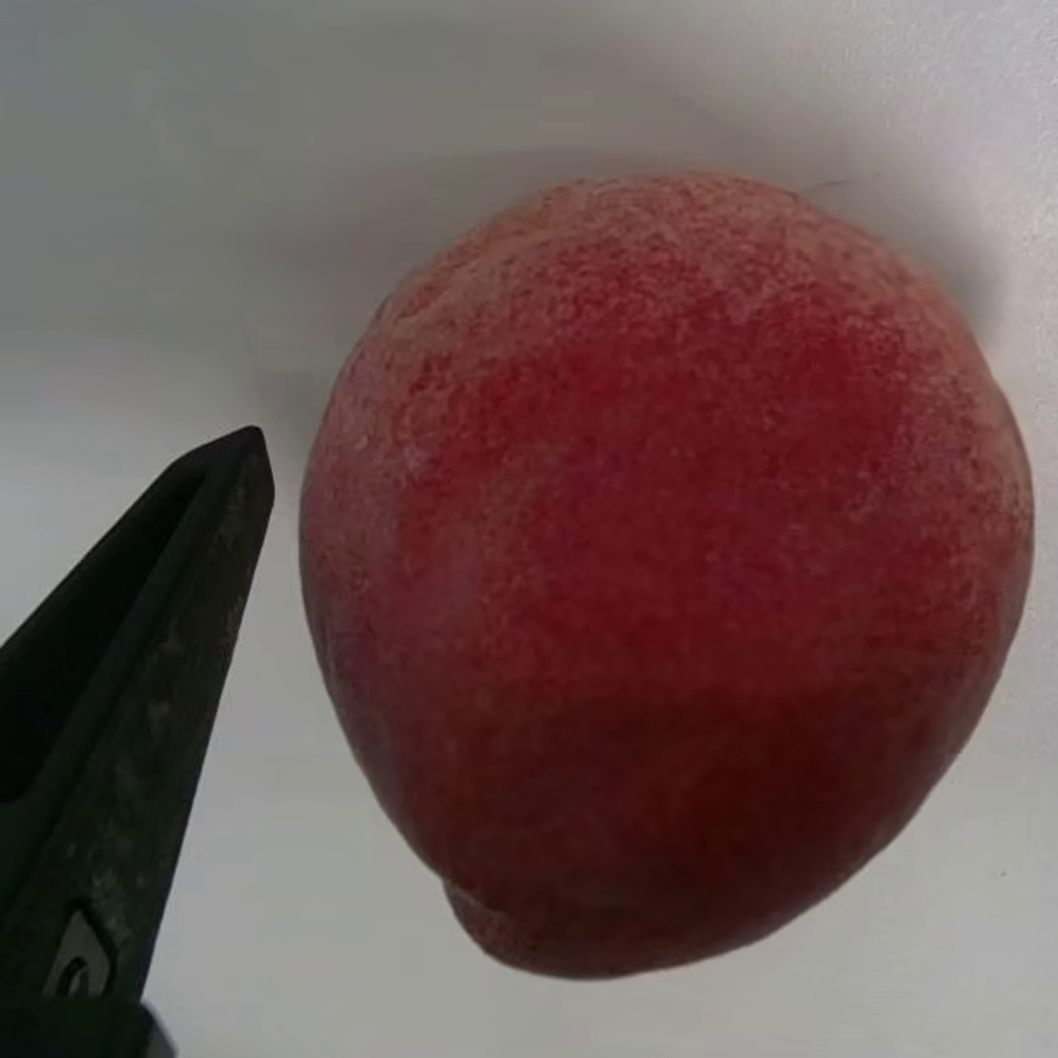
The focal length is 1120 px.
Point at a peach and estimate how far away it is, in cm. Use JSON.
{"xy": [661, 597], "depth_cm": 7.9}
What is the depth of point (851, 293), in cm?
8.8
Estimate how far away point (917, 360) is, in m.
0.087
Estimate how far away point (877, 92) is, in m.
0.129
